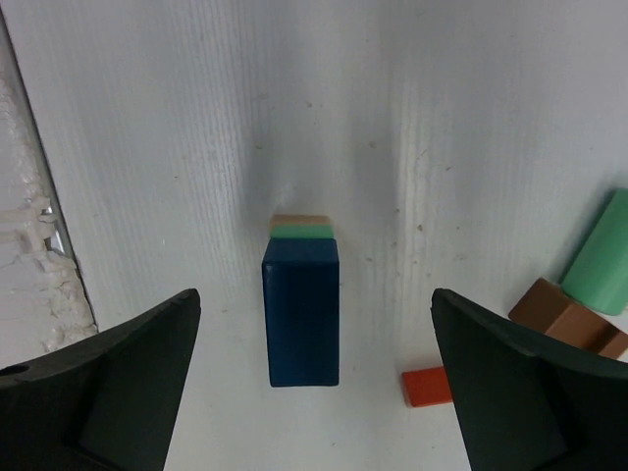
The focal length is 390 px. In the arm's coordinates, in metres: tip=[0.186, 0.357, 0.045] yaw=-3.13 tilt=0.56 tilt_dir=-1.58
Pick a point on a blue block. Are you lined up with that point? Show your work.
Blue block: pixel (302, 312)
Where the gripper would land: (318, 288)
Offset right in the image ≈ -0.006 m
Offset up in the image ≈ -0.010 m
Image right, in the arm's axes = (cos(yaw), sin(yaw)) = (cos(-3.13), sin(-3.13)) = (-1.000, -0.012)
Image up, in the arm's axes = (-sin(yaw), cos(yaw)) = (0.012, -1.000)
Move = offset right · image right + offset up · image up = -0.006 · (-1.000, -0.012) + (-0.010) · (0.012, -1.000) = (0.006, 0.010) m
Target = tip + move = (0.186, 0.357) + (0.006, 0.010) = (0.192, 0.367) m
Length of the move = √(0.006² + 0.010²) = 0.012 m
Lined up (within 0.02 m)? 0.012 < 0.02, so yes
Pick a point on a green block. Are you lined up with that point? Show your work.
Green block: pixel (302, 232)
Where the gripper would land: (318, 288)
Offset right in the image ≈ -0.007 m
Offset up in the image ≈ 0.012 m
Image right, in the arm's axes = (cos(yaw), sin(yaw)) = (cos(-3.13), sin(-3.13)) = (-1.000, -0.012)
Image up, in the arm's axes = (-sin(yaw), cos(yaw)) = (0.012, -1.000)
Move = offset right · image right + offset up · image up = -0.007 · (-1.000, -0.012) + 0.012 · (0.012, -1.000) = (0.007, -0.012) m
Target = tip + move = (0.186, 0.357) + (0.007, -0.012) = (0.193, 0.345) m
Length of the move = √(0.007² + (-0.012)²) = 0.014 m
Lined up (within 0.02 m)? 0.014 < 0.02, so yes
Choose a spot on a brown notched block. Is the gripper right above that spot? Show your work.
Brown notched block: pixel (564, 319)
Where the gripper would land: (318, 288)
Offset right in the image ≈ 0.123 m
Offset up in the image ≈ -0.033 m
Image right, in the arm's axes = (cos(yaw), sin(yaw)) = (cos(-3.13), sin(-3.13)) = (-1.000, -0.012)
Image up, in the arm's axes = (-sin(yaw), cos(yaw)) = (0.012, -1.000)
Move = offset right · image right + offset up · image up = 0.123 · (-1.000, -0.012) + (-0.033) · (0.012, -1.000) = (-0.123, 0.032) m
Target = tip + move = (0.186, 0.357) + (-0.123, 0.032) = (0.063, 0.389) m
Length of the move = √((-0.123)² + 0.032²) = 0.127 m
Lined up (within 0.02 m)? 0.127 ≥ 0.02, so no
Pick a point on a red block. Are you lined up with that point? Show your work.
Red block: pixel (427, 386)
Where the gripper would land: (318, 288)
Offset right in the image ≈ 0.063 m
Offset up in the image ≈ -0.087 m
Image right, in the arm's axes = (cos(yaw), sin(yaw)) = (cos(-3.13), sin(-3.13)) = (-1.000, -0.012)
Image up, in the arm's axes = (-sin(yaw), cos(yaw)) = (0.012, -1.000)
Move = offset right · image right + offset up · image up = 0.063 · (-1.000, -0.012) + (-0.087) · (0.012, -1.000) = (-0.064, 0.086) m
Target = tip + move = (0.186, 0.357) + (-0.064, 0.086) = (0.122, 0.443) m
Length of the move = √((-0.064)² + 0.086²) = 0.107 m
Lined up (within 0.02 m)? 0.107 ≥ 0.02, so no
